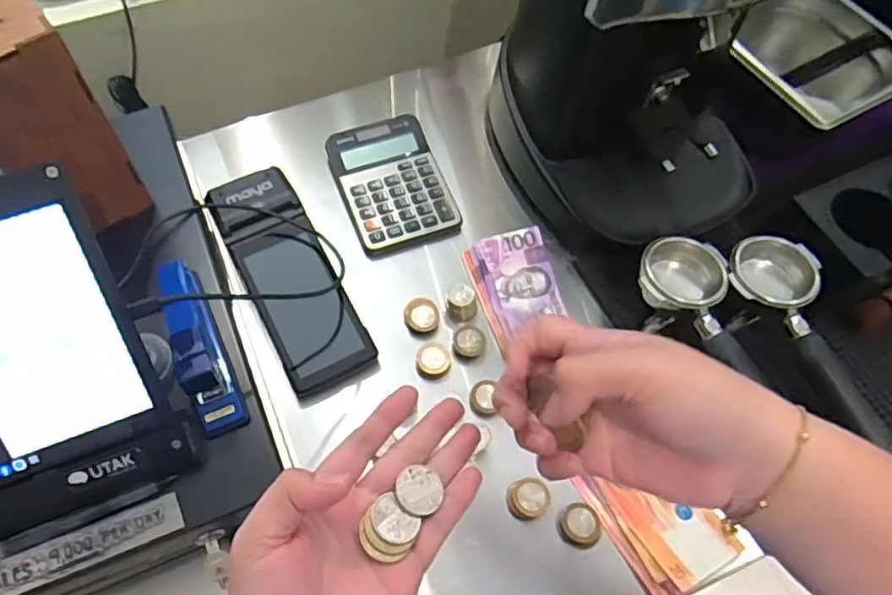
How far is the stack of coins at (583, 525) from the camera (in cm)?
48.1
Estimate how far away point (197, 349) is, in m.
0.42
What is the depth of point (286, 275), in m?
0.54
